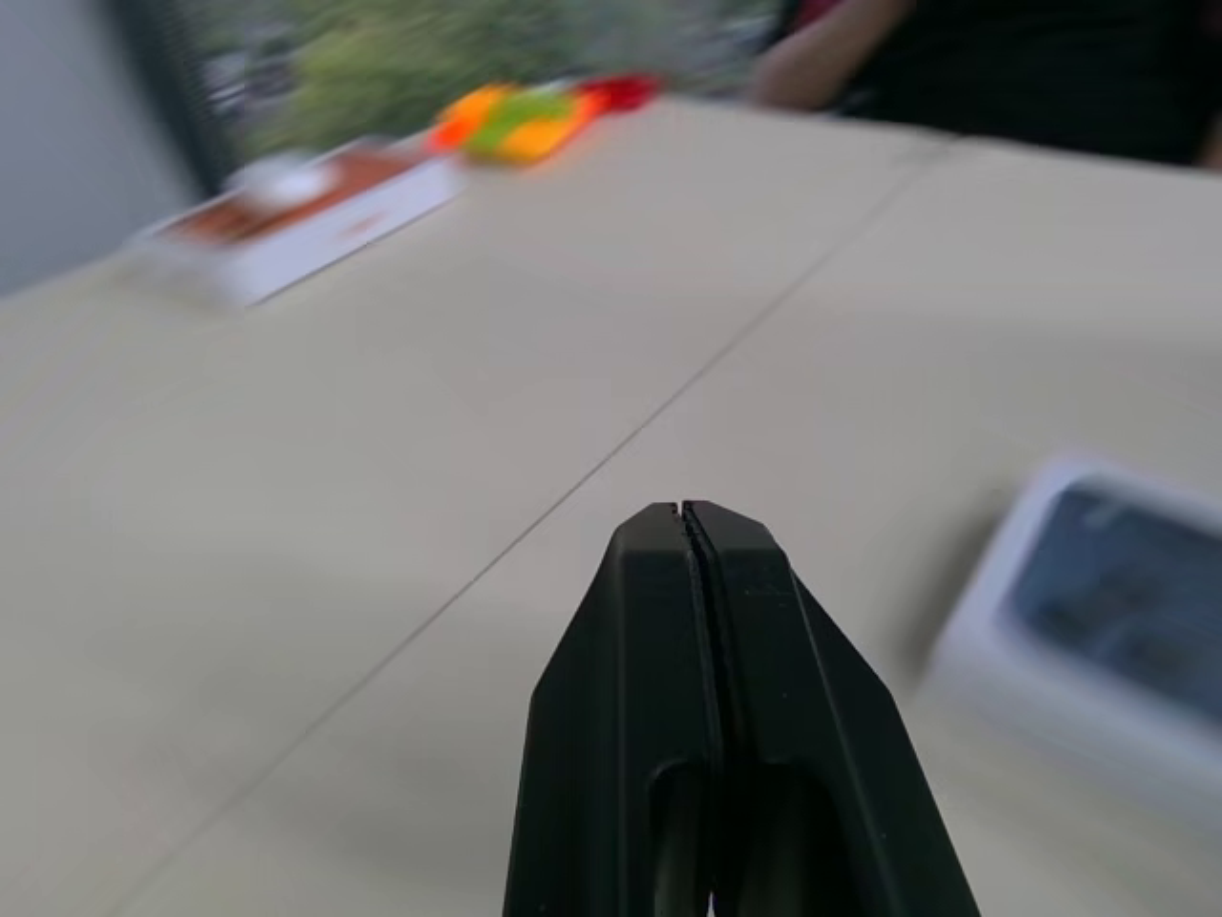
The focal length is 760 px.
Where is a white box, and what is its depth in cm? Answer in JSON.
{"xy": [222, 272], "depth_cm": 39.2}
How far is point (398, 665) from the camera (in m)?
0.217
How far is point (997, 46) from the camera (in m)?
0.808
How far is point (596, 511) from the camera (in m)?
0.258
